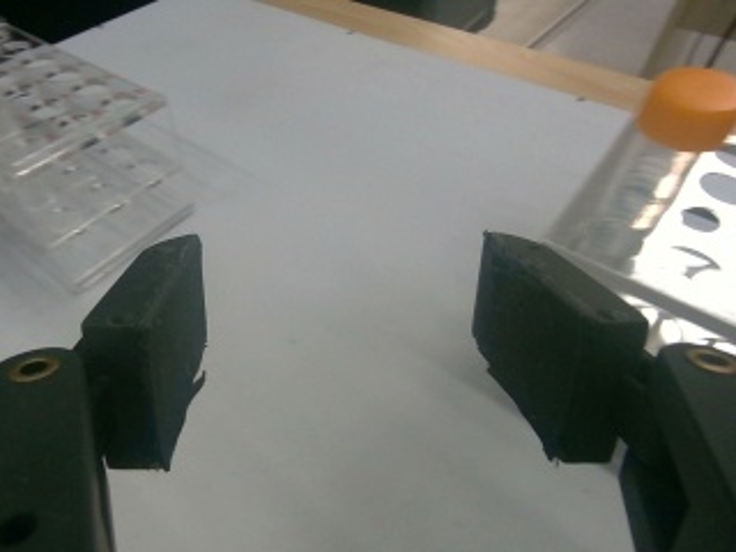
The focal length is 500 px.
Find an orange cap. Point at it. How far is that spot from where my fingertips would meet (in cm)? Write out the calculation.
Where the fingertips would meet: pixel (344, 314), depth ≈ 11.2 cm
Orange cap: pixel (700, 97), depth ≈ 11.5 cm
Ahead = object depth - fingertip depth = 11.5 - 11.2 = 0.3 cm
Right of the fingertips ≈ 8.3 cm
Down from the fingertips ≈ -5.0 cm
Distance = √(ahead² + right² + down²) = √(0.3² + 8.3² + (-5.0)²) = 9.7 cm
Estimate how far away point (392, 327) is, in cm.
22.9
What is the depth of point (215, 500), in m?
0.181
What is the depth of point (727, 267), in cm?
15.0
